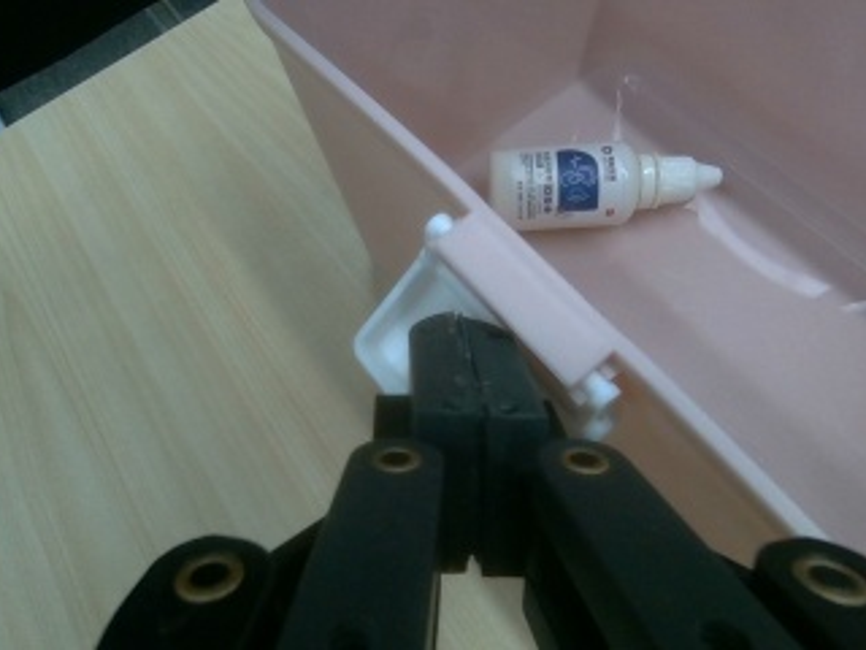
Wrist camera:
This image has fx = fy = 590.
> Give the 3D distance separating the small white bottle at x=577, y=185 and the box at x=767, y=307. Give it in cm.
About 8.2 centimeters
> Planning a pinch grasp: is the small white bottle at x=577, y=185 narrower than the 5.2 centimeters finger gap?
Yes
> Length of the small white bottle at x=577, y=185 in cm?
About 8.6 centimeters
> The box at x=767, y=307 — depth in cm?
About 21.1 centimeters
